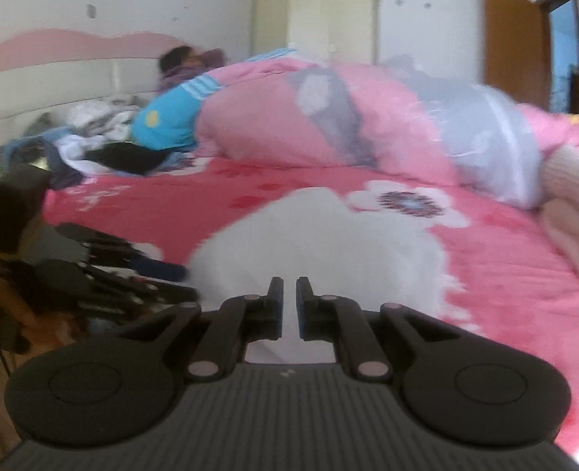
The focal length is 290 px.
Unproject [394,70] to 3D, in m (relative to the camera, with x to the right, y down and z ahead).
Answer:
(0.299, -0.459, 0.681)

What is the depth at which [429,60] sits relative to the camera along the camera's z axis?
1948 millimetres

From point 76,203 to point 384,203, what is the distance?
59.3 centimetres

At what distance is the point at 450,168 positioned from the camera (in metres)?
0.56

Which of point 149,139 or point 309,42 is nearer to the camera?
point 149,139

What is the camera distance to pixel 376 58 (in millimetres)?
2009

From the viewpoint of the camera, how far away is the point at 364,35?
5.902 ft

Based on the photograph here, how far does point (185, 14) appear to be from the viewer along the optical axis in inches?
53.75

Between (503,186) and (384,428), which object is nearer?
(384,428)

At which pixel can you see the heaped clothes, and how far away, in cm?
[89, 142], 63.6 cm

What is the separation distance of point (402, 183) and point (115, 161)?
70.4 cm

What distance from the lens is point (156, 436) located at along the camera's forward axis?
0.116 ft

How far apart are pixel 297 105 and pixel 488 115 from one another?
451 mm

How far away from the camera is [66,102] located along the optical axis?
83.5 cm

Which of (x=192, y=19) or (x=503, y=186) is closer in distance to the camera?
(x=503, y=186)

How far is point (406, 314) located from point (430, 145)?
1.900ft

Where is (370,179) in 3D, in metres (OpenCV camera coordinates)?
(0.187, -0.128, 0.642)

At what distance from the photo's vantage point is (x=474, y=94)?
0.48 metres
